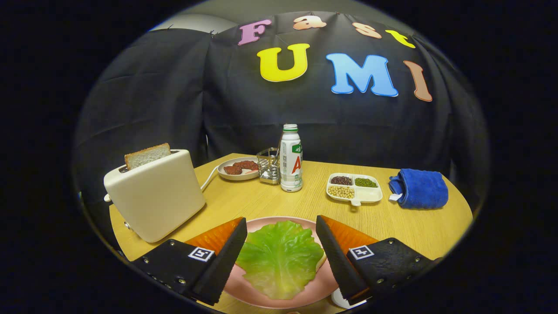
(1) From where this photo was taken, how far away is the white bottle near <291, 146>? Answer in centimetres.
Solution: 35.0 cm
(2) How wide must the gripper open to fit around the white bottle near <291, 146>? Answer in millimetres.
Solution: 55 mm
